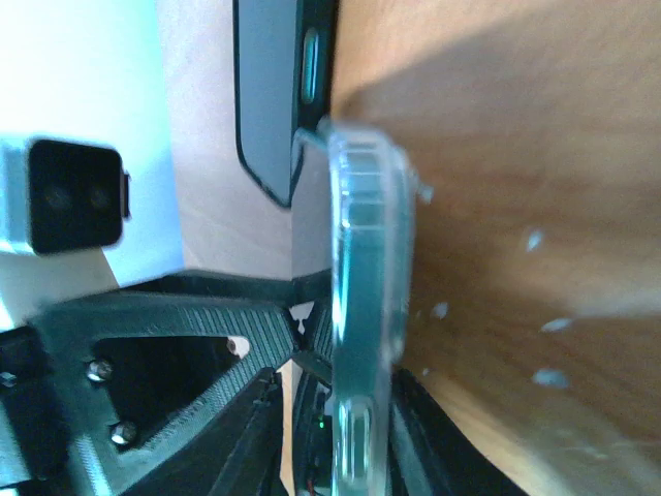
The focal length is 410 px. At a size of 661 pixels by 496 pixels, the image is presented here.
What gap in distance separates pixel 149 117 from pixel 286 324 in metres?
0.517

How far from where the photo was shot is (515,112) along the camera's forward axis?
76 millimetres

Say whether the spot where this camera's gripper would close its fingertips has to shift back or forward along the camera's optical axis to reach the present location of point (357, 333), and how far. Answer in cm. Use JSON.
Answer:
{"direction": "back", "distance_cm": 1.7}

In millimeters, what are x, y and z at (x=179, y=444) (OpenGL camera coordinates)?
(-46, -61, -122)

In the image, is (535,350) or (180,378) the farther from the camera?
(180,378)

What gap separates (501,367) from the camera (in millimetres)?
88

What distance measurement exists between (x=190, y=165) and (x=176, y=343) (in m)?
0.278

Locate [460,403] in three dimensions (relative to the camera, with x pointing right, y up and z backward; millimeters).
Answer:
(33, -40, -101)

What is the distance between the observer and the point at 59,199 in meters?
0.147

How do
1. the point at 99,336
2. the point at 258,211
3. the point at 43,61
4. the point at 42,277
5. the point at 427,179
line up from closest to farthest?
1. the point at 427,179
2. the point at 99,336
3. the point at 42,277
4. the point at 258,211
5. the point at 43,61

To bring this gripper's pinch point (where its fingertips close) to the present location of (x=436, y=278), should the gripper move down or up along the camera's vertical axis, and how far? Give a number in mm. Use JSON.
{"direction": "up", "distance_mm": 24}

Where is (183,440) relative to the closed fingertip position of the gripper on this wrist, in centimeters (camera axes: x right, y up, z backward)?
(-4.6, -2.7, -2.7)

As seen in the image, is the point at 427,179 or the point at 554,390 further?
the point at 427,179

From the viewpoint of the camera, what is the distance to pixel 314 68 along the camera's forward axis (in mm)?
127

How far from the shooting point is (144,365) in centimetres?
14.0

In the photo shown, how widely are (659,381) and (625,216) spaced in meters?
0.026

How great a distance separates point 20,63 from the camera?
18.36 inches

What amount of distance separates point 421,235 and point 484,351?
0.105 ft

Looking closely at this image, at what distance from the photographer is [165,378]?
146mm

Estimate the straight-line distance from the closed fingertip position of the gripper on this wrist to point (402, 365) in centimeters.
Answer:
3.3

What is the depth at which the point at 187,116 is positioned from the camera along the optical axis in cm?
37.5

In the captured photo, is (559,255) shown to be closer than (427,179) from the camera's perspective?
Yes

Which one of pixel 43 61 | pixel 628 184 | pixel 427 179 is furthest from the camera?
pixel 43 61

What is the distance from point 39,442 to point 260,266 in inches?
5.18

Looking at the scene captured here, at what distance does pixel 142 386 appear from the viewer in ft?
0.445

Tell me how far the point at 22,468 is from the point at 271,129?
135 millimetres

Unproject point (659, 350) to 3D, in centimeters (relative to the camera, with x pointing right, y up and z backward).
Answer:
(5.0, -1.6, -6.0)
